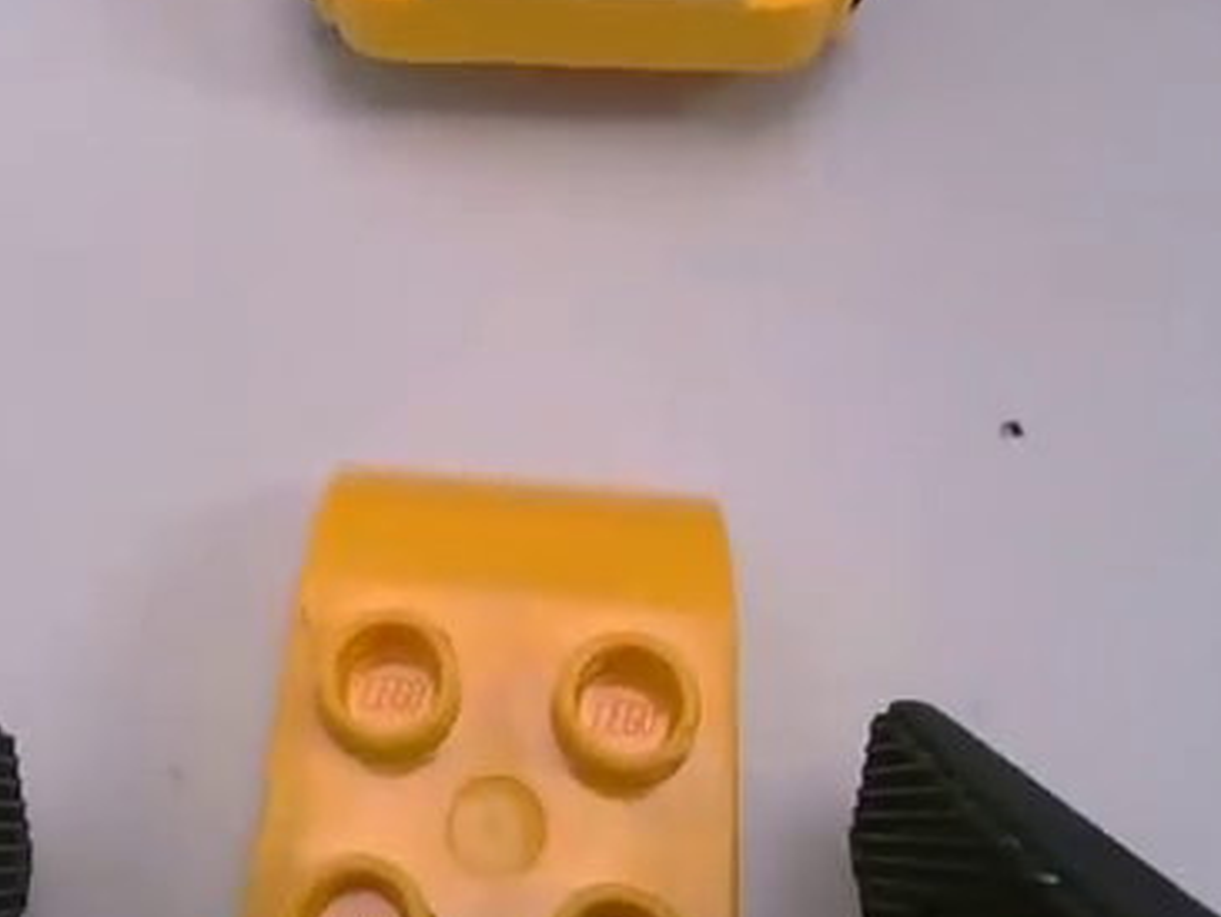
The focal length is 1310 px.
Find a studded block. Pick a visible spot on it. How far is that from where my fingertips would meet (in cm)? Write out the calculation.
Where the fingertips would meet: at (443, 784), depth: about 9.5 cm
Studded block: at (500, 838), depth: about 8.3 cm
Ahead = object depth - fingertip depth = 8.3 - 9.5 = -1.2 cm
Right of the fingertips: about 0.4 cm
Down from the fingertips: about -0.1 cm
Total distance = sqrt(ahead^2 + right^2 + down^2) = sqrt((-1.2)^2 + 0.4^2 + (-0.1)^2) = 1.3 cm
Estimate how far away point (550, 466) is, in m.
0.121
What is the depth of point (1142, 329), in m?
0.127
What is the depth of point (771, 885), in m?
0.101
